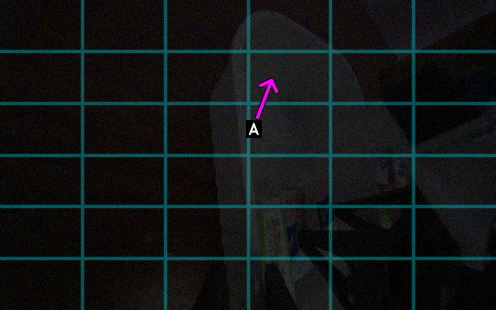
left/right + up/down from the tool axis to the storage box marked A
Move 0.9 inches to the right and 3.2 inches up to align with the storage box marked A.

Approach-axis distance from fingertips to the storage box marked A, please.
That'd be 5.4 inches.

